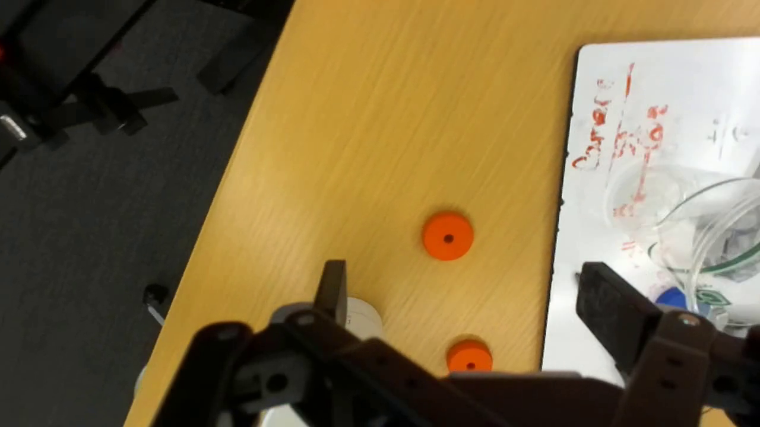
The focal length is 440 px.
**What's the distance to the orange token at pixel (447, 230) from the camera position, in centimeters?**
31.3

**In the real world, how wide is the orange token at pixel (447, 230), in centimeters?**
3.7

